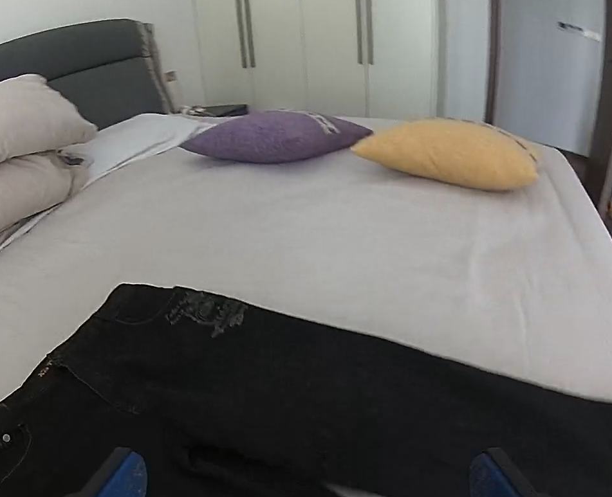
- what is distance of the point at (570, 481) to the camera
Answer in cm.
= 24.4
- Say how far the point at (117, 317) is from the point at (95, 359). Answer in cm.
= 7.9
- Is the point at (416, 155) more than 200 cm from where the picture was taken?
= No
- Depth-wise, the point at (117, 317) or the point at (91, 225): which comes first?
= point at (117, 317)
